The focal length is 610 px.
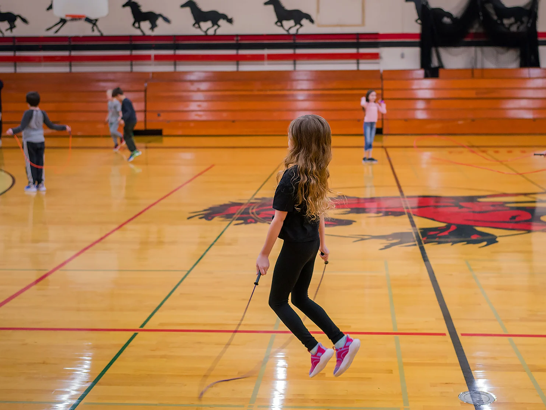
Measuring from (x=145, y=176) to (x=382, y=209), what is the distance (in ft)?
13.0

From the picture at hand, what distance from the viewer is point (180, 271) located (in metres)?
4.61

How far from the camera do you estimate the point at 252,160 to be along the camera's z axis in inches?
424

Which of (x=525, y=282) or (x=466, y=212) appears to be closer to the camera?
(x=525, y=282)

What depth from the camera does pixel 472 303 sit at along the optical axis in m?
3.80

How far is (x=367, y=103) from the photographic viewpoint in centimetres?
1016

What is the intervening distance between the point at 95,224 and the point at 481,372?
4299mm

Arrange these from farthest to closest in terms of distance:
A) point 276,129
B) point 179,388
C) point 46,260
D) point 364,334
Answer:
point 276,129, point 46,260, point 364,334, point 179,388

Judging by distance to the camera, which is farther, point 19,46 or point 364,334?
point 19,46

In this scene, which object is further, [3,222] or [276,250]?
[3,222]

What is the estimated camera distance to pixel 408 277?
4.33 metres

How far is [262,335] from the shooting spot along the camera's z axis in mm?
3428

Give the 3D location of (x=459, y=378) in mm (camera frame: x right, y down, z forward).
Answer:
(880, 821, 2835)

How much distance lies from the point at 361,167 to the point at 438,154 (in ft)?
7.38

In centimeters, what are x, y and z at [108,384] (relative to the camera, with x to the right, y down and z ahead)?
(-77, 84, 287)

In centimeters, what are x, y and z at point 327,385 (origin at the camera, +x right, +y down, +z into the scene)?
(26, 85, 285)

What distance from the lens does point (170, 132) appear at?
1532 centimetres

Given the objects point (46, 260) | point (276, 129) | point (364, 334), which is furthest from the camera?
point (276, 129)

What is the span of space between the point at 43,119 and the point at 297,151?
617 cm

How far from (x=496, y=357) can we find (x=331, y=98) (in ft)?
41.8

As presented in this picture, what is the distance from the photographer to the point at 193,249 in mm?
5211

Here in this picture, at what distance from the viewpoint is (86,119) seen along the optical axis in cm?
1537

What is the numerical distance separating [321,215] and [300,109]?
12.9m
